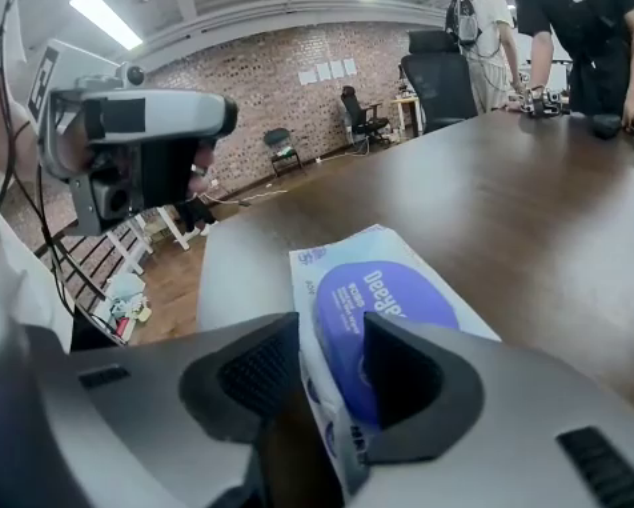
Work out how far point (248, 54) is from the camera's viewpoint. [meters] Return JSON.
Answer:
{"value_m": 2.08}
Could you estimate how far point (297, 91) is from the camera? [meters] Return JSON.
Answer:
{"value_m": 2.67}
Who's closer to the camera, point (396, 126) or point (426, 43)? Return JSON.
Answer:
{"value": "point (426, 43)"}
How far into the scene is point (316, 126), counting from the camera? [meters] Return JSON.
Answer:
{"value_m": 3.11}
